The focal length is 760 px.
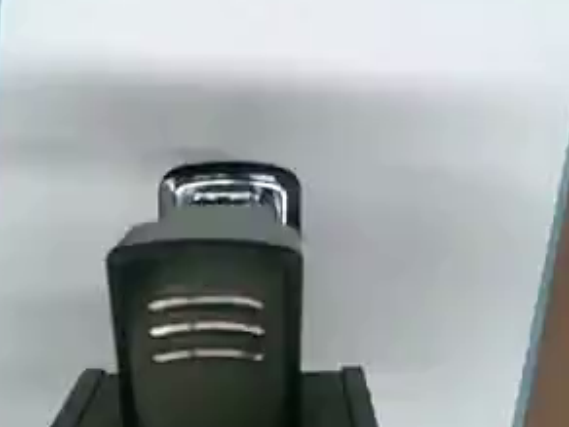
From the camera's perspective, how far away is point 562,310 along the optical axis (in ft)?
0.995

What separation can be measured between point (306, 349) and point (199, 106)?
0.102m

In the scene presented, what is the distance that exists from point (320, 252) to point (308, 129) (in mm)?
47

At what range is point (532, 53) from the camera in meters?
0.274

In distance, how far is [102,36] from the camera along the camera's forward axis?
0.843 ft

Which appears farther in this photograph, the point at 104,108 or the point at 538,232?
the point at 538,232

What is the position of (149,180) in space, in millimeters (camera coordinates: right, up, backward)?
(-49, 12, -271)

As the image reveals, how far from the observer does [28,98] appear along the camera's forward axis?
26.0 cm

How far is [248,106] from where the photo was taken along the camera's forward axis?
26.8cm

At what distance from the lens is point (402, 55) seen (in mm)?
269

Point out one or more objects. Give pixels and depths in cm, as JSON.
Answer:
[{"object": "black stapler", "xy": [209, 307], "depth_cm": 11.6}]

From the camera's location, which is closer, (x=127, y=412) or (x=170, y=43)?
(x=127, y=412)

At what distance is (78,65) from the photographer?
25.9cm

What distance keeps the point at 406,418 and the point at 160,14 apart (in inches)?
7.19

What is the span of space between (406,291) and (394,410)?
5.0 cm

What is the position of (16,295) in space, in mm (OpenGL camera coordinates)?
(-99, -30, -278)

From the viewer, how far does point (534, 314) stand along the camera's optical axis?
30.2 cm

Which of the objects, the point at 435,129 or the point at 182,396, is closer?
the point at 182,396
